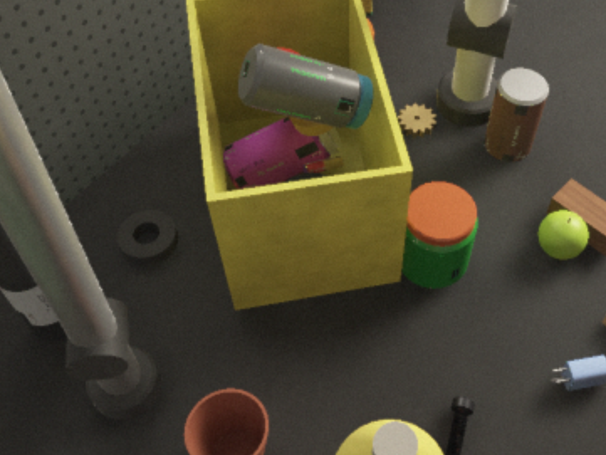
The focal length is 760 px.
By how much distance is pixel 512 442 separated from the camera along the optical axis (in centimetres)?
80.3

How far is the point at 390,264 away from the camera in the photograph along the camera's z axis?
88.2 cm

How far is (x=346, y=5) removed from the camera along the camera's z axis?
3.038ft

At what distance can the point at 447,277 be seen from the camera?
0.887 m

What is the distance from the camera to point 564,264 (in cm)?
92.0

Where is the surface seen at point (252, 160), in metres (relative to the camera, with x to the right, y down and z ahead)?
(-0.061, -0.083, 0.939)

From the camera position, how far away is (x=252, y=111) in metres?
1.059

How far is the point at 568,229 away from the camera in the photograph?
0.884 m

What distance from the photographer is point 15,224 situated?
0.560 metres

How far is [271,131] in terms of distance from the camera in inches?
36.99

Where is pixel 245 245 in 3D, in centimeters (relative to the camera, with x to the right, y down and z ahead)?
(-5.8, 1.9, 80.1)
